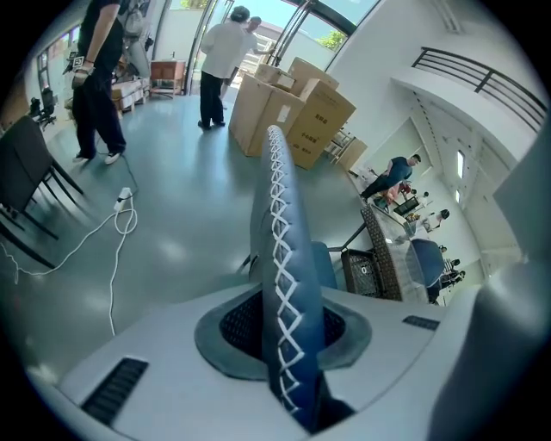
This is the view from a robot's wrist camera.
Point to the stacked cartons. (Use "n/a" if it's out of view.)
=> (297, 108)
